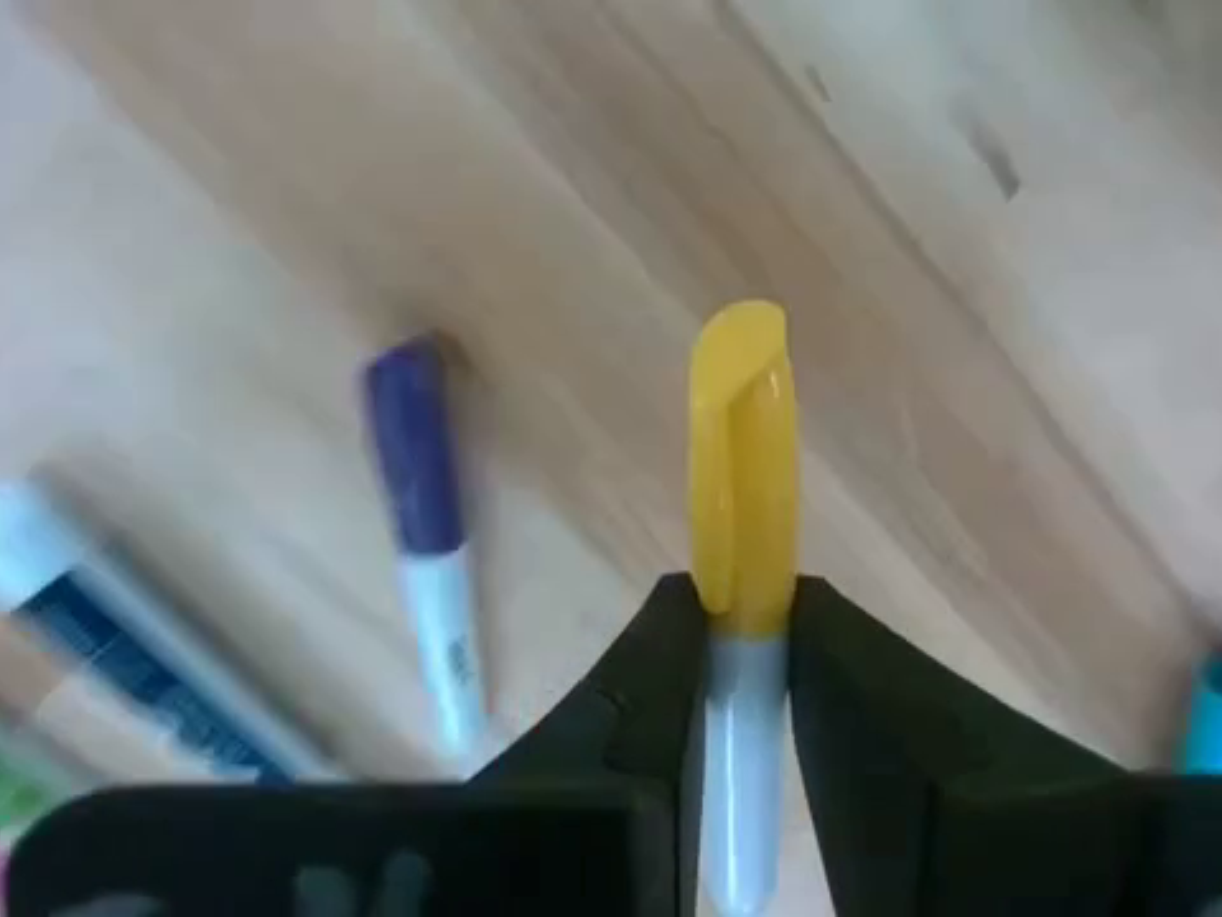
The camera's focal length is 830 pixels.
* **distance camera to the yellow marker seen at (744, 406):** 8.7 cm.
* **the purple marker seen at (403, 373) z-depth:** 13.4 cm.
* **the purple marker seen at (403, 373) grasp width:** 1.1 cm.
